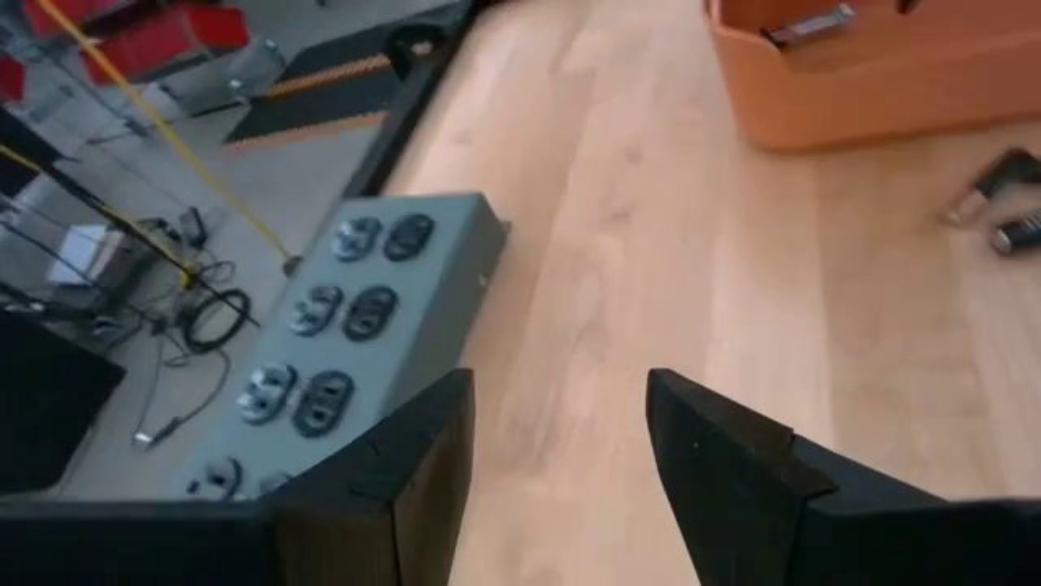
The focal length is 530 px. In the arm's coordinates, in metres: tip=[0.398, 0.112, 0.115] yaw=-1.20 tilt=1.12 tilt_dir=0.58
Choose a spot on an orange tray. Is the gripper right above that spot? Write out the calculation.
Orange tray: at (931, 70)
Where the gripper would land: (678, 549)
Offset right in the image: about 0.141 m
Offset up in the image: about 0.150 m
Image right, in the arm's axes = (cos(yaw), sin(yaw)) = (cos(-1.20), sin(-1.20)) = (0.362, -0.932)
Image up, in the arm's axes = (-sin(yaw), cos(yaw)) = (0.932, 0.362)
Move = offset right * image right + offset up * image up = 0.141 * (0.362, -0.932) + 0.150 * (0.932, 0.362) = (0.191, -0.077) m
Target = tip + move = (0.398, 0.112) + (0.191, -0.077) = (0.589, 0.035) m
Length of the move = sqrt(0.191^2 + (-0.077)^2) = 0.206 m
Lined up (within 0.02 m)? 0.206 >= 0.02, so no
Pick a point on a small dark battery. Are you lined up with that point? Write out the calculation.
Small dark battery: at (1014, 241)
Where the gripper would land: (678, 549)
Offset right in the image: about 0.147 m
Offset up in the image: about 0.090 m
Image right, in the arm's axes = (cos(yaw), sin(yaw)) = (cos(-1.20), sin(-1.20)) = (0.362, -0.932)
Image up, in the arm's axes = (-sin(yaw), cos(yaw)) = (0.932, 0.362)
Move = offset right * image right + offset up * image up = 0.147 * (0.362, -0.932) + 0.090 * (0.932, 0.362) = (0.137, -0.104) m
Target = tip + move = (0.398, 0.112) + (0.137, -0.104) = (0.535, 0.008) m
Length of the move = sqrt(0.137^2 + (-0.104)^2) = 0.172 m
Lined up (within 0.02 m)? 0.172 >= 0.02, so no
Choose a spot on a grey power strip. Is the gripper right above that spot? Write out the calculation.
Grey power strip: at (355, 347)
Where the gripper would land: (678, 549)
Offset right in the image: about -0.132 m
Offset up in the image: about 0.096 m
Image right, in the arm's axes = (cos(yaw), sin(yaw)) = (cos(-1.20), sin(-1.20)) = (0.362, -0.932)
Image up, in the arm's axes = (-sin(yaw), cos(yaw)) = (0.932, 0.362)
Move = offset right * image right + offset up * image up = -0.132 * (0.362, -0.932) + 0.096 * (0.932, 0.362) = (0.042, 0.158) m
Target = tip + move = (0.398, 0.112) + (0.042, 0.158) = (0.440, 0.270) m
Length of the move = sqrt(0.042^2 + 0.158^2) = 0.163 m
Lined up (within 0.02 m)? 0.163 >= 0.02, so no
